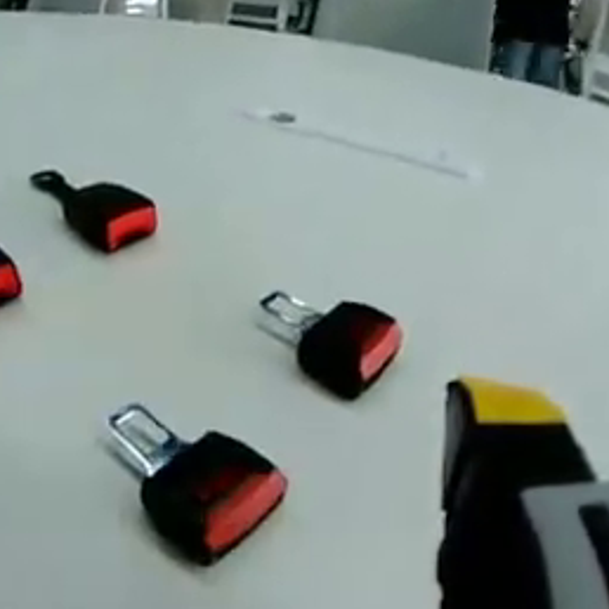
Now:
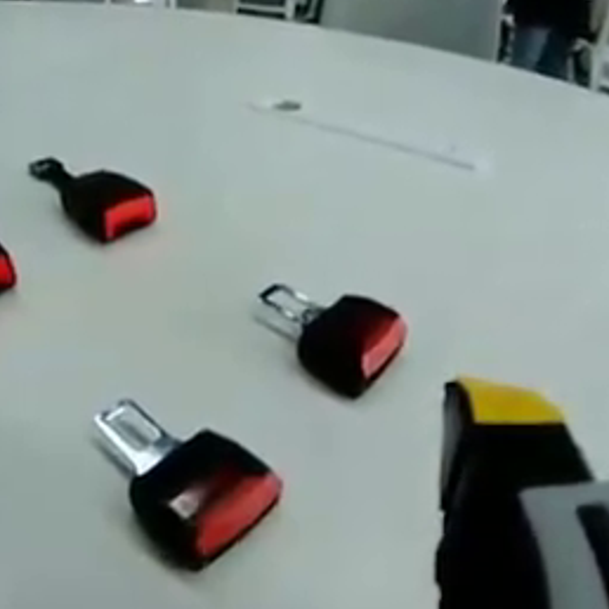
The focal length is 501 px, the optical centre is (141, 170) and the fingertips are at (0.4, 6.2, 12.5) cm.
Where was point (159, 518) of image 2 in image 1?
[168, 517]
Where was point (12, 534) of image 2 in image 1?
[25, 536]
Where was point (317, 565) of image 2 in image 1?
[320, 561]
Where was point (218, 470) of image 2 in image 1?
[225, 470]
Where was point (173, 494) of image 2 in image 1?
[182, 494]
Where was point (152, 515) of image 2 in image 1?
[161, 514]
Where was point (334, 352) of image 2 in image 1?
[332, 357]
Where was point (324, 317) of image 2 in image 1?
[323, 323]
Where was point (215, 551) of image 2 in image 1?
[224, 547]
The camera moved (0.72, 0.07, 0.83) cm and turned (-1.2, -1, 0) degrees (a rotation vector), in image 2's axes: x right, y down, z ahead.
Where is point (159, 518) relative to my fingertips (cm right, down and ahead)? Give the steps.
Same point in image 1: (168, 517)
Lens distortion: too large to triangulate
Estimated depth: about 15.8 cm
Right of the camera: about 0.7 cm
Down from the camera: about 13.3 cm
Offset = (right, down, depth) - fingertips = (0.7, 13.3, 15.8) - (0.4, 6.2, 12.5) = (0.3, 7.1, 3.3) cm
Between the fingers? no
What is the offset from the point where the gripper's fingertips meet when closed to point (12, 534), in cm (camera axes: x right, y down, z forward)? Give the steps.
Same point in image 1: (25, 536)
Lens distortion: too large to triangulate
Estimated depth: about 16.4 cm
Right of the camera: about -5.4 cm
Down from the camera: about 15.3 cm
Offset = (right, down, depth) - fingertips = (-5.4, 15.3, 16.4) - (0.4, 6.2, 12.5) = (-5.8, 9.1, 3.9) cm
Between the fingers? no
